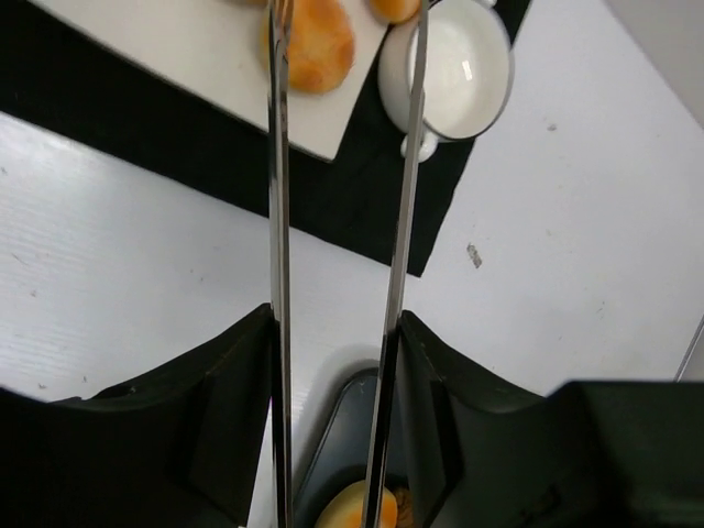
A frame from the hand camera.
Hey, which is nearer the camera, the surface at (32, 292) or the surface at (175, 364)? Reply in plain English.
In the depth comparison of the surface at (32, 292) and the surface at (175, 364), the closer one is the surface at (175, 364).

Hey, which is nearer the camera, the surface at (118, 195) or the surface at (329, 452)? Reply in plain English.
In the depth comparison of the surface at (118, 195) and the surface at (329, 452), the closer one is the surface at (118, 195).

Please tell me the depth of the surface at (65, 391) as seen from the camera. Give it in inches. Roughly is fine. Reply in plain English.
The surface at (65, 391) is at a depth of 12 inches.

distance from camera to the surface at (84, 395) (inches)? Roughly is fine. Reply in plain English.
The depth at the surface at (84, 395) is 12 inches.

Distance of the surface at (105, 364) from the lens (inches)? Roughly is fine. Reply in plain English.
Measured from the camera, the surface at (105, 364) is 12 inches away.

